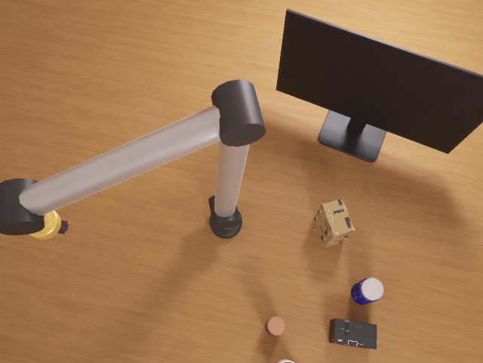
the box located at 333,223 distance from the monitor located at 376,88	0.4 m.
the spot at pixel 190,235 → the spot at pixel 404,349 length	0.7 m.
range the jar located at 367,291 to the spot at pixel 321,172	0.4 m.
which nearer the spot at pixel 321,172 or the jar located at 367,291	The jar located at 367,291.
